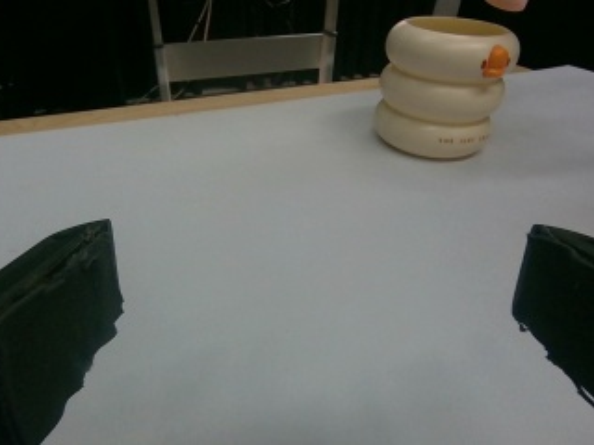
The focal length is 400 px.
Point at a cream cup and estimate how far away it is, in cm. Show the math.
Pixel: (457, 50)
Edges: (387, 50), (518, 50)
Size in the image = 518 − 387 = 131 px
True size ≈ 9.7 cm
Distance = focal length × true size / size in the image = 400 × 9.7 / 131 = 29.6 cm
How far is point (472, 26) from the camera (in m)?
0.349
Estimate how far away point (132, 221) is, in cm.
26.5
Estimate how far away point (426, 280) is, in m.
0.226
